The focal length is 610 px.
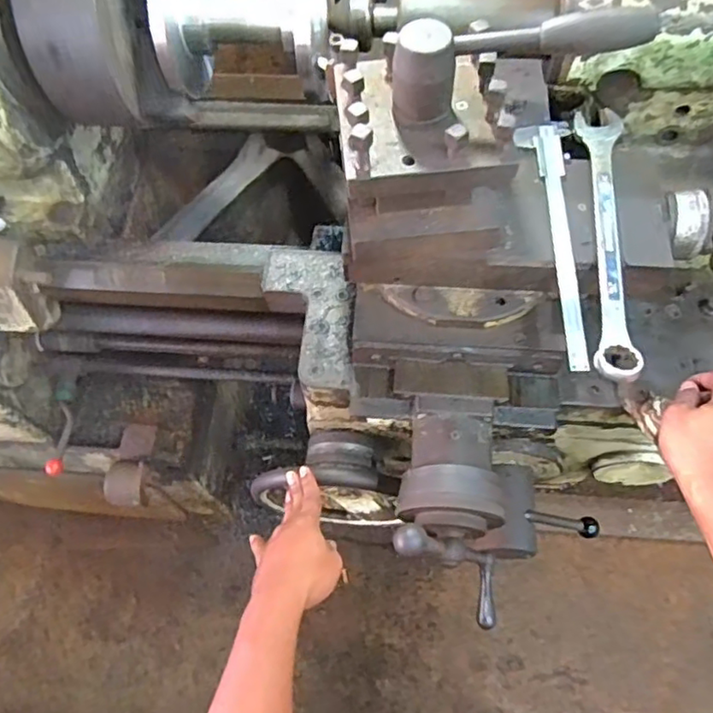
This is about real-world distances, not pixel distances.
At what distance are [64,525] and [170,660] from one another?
0.424m

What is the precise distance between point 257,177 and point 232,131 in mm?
81

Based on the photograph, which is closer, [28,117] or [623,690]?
[28,117]

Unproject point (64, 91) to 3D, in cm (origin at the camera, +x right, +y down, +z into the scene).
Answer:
(-30.1, -27.4, 62.6)

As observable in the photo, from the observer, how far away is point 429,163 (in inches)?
19.48

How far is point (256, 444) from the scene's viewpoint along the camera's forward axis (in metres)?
1.484

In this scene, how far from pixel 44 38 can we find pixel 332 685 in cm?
129.9

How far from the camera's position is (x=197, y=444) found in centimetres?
117.1

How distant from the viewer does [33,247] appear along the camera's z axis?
0.797 m

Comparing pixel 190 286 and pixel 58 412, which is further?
pixel 58 412

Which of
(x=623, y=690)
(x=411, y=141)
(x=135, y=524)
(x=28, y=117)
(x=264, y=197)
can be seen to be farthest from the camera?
(x=135, y=524)

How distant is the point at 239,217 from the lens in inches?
41.31

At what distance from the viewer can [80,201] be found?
0.813 m

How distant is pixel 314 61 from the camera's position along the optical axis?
620 millimetres

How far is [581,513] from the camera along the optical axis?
4.446 feet

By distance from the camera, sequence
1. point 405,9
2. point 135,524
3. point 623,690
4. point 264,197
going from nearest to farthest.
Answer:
point 405,9 < point 264,197 < point 623,690 < point 135,524

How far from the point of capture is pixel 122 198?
91.6cm

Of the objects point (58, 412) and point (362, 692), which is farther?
point (362, 692)

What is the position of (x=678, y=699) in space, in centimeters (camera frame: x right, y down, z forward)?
(67.8, 72.3, 127.9)

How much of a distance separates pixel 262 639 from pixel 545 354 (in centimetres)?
37.7

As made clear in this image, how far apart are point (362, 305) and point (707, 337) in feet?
1.267

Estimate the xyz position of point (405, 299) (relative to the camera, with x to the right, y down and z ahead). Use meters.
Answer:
(0.051, -0.059, 0.629)

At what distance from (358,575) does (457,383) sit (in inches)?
37.61
